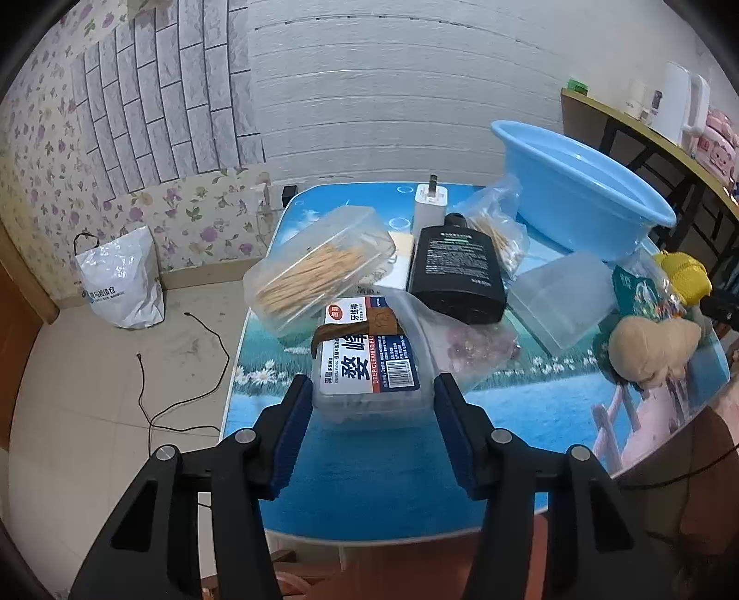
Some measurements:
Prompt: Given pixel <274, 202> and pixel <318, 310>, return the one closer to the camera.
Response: pixel <318, 310>

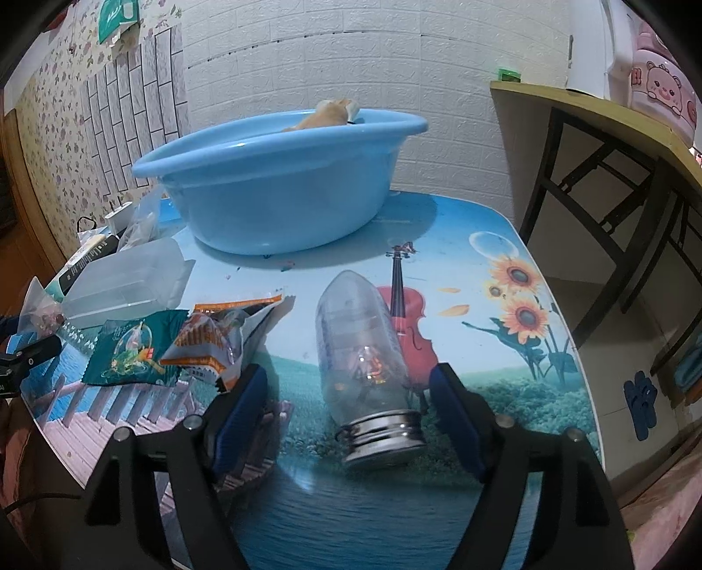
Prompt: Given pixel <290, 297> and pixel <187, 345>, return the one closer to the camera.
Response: pixel <187, 345>

